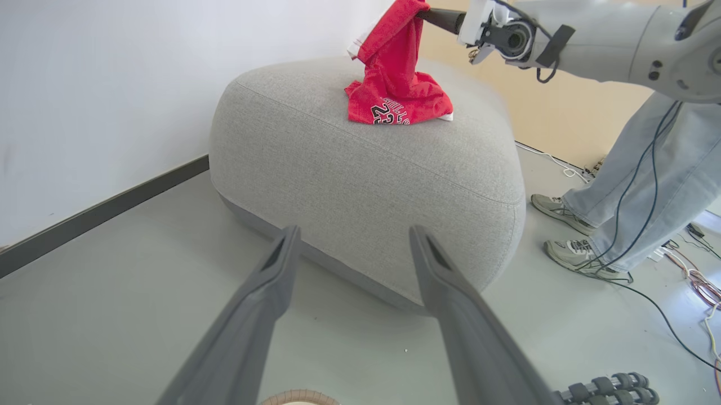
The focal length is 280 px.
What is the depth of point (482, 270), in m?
0.401
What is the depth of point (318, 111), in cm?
41.9
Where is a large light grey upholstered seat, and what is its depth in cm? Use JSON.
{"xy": [365, 169], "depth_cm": 39.8}
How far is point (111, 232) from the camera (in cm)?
53.2
